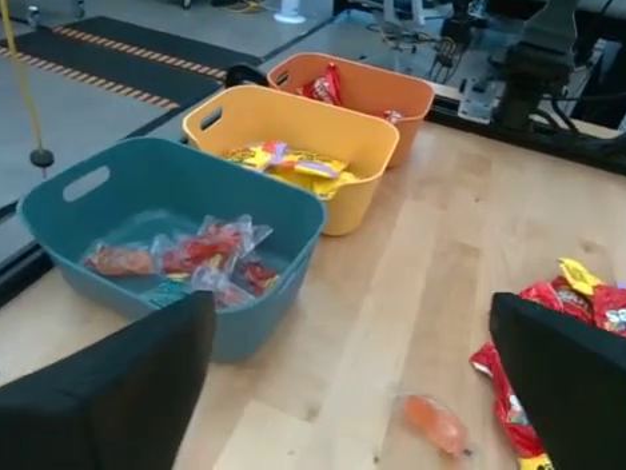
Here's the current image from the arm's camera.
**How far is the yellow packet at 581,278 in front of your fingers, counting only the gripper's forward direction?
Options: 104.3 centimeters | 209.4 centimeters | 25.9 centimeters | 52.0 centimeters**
25.9 centimeters

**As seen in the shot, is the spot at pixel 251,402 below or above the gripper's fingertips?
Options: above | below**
below

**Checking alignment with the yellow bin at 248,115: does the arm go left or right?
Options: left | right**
left

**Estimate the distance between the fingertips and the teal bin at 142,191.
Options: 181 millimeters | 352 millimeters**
352 millimeters

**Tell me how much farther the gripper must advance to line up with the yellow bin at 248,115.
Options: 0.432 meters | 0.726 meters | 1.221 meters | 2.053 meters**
0.432 meters

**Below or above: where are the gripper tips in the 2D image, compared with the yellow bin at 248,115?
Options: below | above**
below

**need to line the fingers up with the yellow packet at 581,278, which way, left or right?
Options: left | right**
right

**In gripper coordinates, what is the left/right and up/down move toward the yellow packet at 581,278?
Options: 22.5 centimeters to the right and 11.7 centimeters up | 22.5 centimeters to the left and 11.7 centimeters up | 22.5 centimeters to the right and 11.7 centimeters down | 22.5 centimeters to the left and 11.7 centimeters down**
22.5 centimeters to the right and 11.7 centimeters down

